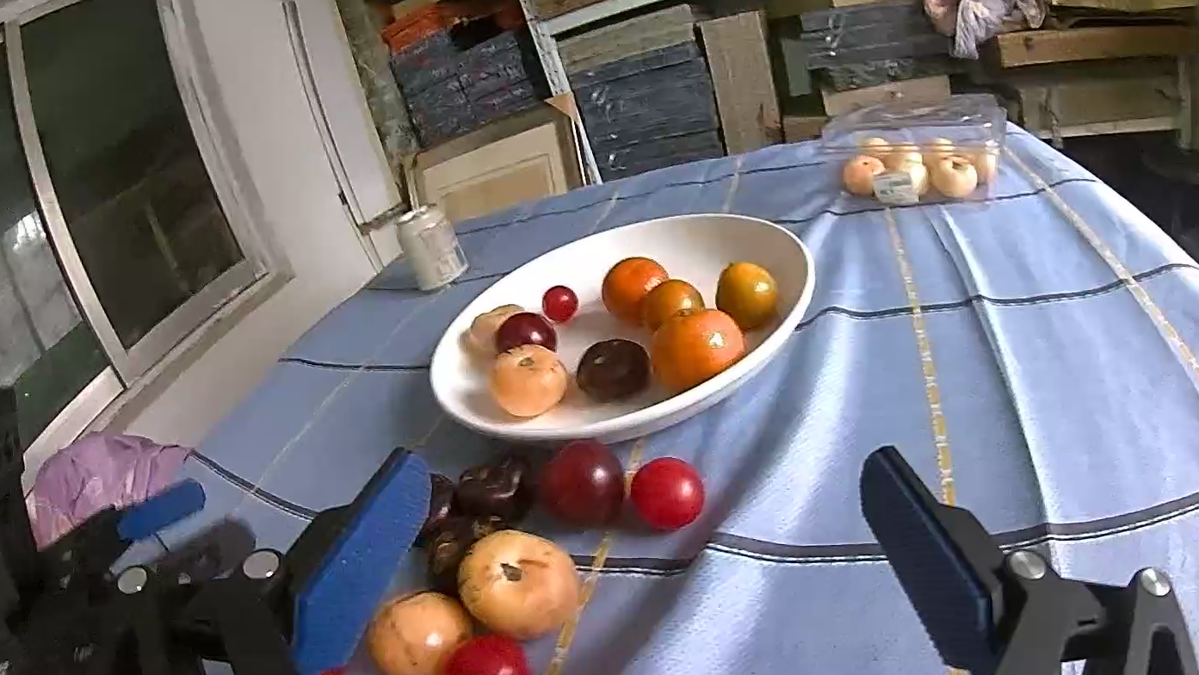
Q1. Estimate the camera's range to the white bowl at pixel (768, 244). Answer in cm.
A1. 37.3

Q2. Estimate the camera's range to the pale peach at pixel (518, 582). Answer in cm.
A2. 17.6

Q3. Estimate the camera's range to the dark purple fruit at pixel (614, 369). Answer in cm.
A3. 29.2

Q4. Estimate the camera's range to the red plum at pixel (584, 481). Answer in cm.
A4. 21.9

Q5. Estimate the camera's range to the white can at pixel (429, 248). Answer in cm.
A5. 56.7

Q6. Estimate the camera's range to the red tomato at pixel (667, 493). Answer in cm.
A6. 21.2

